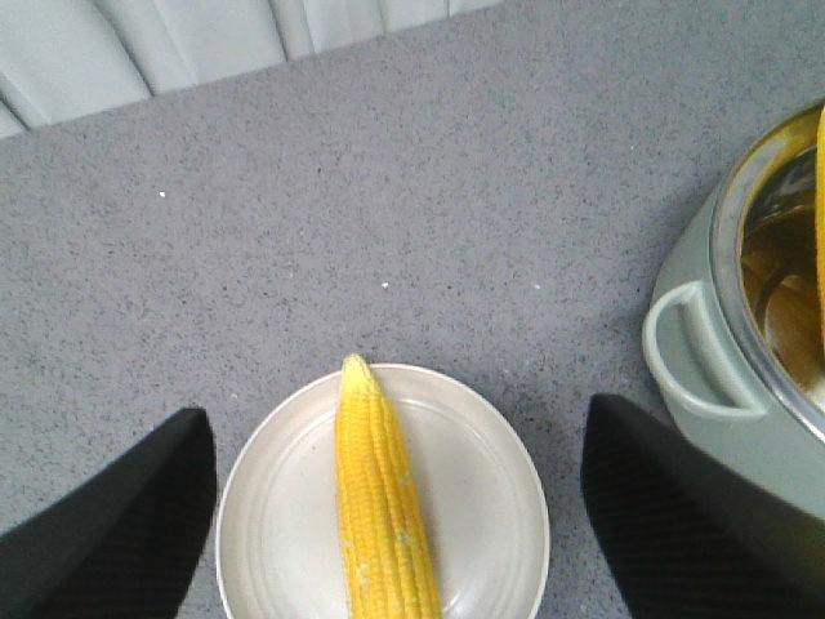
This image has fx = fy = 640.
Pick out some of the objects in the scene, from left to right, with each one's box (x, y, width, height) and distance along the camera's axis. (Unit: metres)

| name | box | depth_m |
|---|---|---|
| white plate | [217, 364, 333, 255] | 0.395 |
| yellow corn cob | [335, 355, 107, 264] | 0.345 |
| light green metal pot | [643, 103, 182, 415] | 0.311 |

